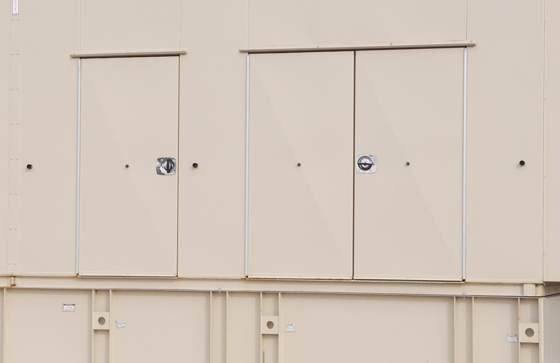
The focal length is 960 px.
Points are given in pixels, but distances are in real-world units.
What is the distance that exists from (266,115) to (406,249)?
1829 mm

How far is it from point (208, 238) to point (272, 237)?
0.63 metres

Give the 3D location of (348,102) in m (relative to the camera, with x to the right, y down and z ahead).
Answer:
(0.65, -0.75, 9.06)

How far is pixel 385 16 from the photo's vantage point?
9.04 m

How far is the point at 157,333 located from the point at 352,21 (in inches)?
139

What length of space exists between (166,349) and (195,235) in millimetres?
1145

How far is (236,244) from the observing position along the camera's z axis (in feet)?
30.1

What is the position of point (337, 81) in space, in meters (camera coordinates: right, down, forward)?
(0.54, -0.94, 9.09)

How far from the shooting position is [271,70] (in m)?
9.20

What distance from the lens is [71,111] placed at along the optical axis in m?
9.52

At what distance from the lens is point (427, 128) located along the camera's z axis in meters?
8.90

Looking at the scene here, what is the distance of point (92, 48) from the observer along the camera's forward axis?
951 cm

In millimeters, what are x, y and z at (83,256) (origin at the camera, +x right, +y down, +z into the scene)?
(-1945, 743, 9410)

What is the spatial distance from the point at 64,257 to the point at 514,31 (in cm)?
480

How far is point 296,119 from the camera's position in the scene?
360 inches

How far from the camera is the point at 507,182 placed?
8724mm

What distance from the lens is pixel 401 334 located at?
8843 mm

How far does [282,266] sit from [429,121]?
6.30ft
